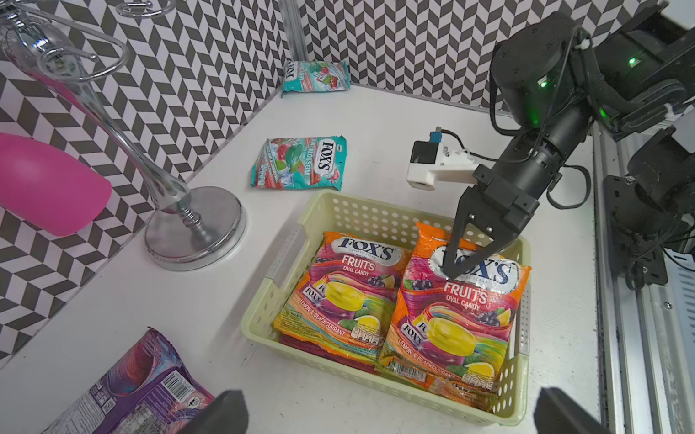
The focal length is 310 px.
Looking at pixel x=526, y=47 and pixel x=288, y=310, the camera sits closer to pixel x=526, y=47.
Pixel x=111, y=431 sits 34.5 centimetres from the camera.
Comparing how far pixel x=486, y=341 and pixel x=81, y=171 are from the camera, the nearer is pixel x=486, y=341.
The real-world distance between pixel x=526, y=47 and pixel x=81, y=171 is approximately 48.1 centimetres.
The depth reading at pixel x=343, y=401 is 35.2 centimetres.
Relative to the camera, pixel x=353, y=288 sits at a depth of 39.1 centimetres.
